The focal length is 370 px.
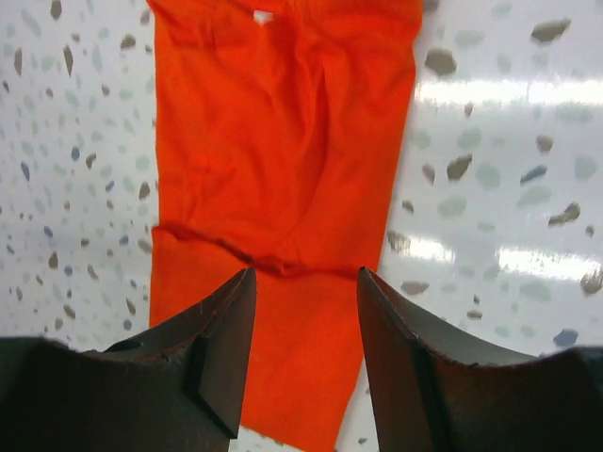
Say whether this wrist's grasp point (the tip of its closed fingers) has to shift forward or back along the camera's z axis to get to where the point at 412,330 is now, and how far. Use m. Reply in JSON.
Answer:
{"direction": "back", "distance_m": 0.066}

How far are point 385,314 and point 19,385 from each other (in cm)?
7.8

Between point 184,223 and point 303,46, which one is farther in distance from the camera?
point 184,223

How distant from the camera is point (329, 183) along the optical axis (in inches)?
10.93

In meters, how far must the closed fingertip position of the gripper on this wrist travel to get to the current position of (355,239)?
0.138

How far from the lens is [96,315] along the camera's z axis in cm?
44.0

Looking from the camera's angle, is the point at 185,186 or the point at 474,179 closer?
the point at 474,179

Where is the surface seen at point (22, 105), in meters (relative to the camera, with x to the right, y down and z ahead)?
(-0.312, -0.137, 0.398)

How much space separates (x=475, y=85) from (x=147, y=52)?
272 millimetres

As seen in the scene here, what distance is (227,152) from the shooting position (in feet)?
1.002

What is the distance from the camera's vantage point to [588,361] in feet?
0.106

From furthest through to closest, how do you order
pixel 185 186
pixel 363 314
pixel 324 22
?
pixel 185 186
pixel 324 22
pixel 363 314

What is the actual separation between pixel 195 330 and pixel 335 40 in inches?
8.98

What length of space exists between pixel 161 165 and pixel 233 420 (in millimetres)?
283

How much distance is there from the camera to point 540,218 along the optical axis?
9.60 inches

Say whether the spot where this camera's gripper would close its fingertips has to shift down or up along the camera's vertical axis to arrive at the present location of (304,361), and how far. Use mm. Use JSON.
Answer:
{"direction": "down", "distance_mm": 95}

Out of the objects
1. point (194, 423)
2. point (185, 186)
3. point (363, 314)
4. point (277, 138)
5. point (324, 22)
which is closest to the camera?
point (194, 423)

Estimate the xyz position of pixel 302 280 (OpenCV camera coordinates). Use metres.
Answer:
(-0.005, 0.038, 0.296)

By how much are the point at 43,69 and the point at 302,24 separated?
29.4 centimetres

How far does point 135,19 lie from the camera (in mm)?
319

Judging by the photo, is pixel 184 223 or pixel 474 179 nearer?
pixel 474 179

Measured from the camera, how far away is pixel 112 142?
1.192 ft

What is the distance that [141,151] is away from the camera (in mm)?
353

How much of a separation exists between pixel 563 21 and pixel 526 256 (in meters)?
0.145

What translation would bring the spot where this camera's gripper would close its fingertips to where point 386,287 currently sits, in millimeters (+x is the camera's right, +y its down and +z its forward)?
(26, 0, -31)

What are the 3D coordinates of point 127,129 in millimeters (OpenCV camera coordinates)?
(-174, -98, 352)

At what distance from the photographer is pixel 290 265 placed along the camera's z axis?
300mm
